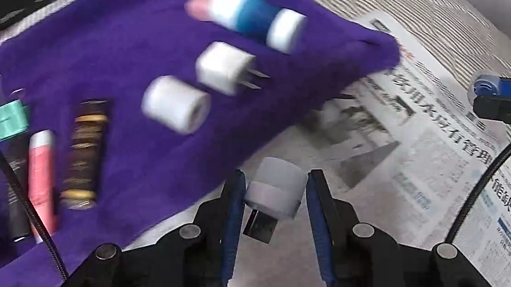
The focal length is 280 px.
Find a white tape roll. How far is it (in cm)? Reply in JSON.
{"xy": [171, 101], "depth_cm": 16.1}
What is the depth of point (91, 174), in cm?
14.3
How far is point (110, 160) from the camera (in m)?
0.159
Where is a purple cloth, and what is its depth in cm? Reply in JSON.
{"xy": [128, 33], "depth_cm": 22.7}
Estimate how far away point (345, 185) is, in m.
0.175
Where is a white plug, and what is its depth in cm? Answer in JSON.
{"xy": [224, 67], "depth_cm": 18.4}
